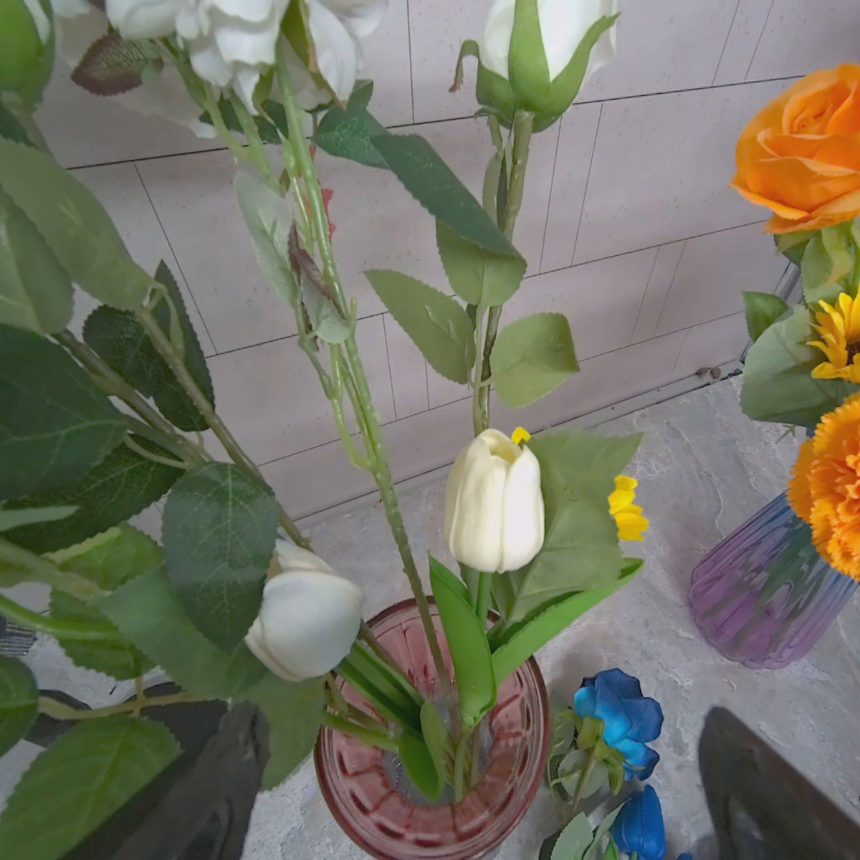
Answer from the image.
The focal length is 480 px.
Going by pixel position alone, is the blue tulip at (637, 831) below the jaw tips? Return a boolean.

True.

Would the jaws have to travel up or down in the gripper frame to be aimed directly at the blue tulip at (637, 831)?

The gripper should go down.

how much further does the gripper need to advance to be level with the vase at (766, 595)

8.6 inches forward.

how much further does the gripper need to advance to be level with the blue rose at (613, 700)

6.9 inches forward.

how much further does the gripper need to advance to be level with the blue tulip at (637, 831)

4.8 inches forward.

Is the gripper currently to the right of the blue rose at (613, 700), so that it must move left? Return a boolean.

False

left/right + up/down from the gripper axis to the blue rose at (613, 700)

You'd move 3.7 inches right and 8.9 inches down.

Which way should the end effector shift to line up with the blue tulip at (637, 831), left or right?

Right for the blue tulip at (637, 831).

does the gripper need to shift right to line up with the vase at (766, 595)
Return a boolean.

True

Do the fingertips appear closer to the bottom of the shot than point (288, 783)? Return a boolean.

False.

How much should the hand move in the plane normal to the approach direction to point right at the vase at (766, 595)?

It's 8.5 inches right and 6.8 inches down.

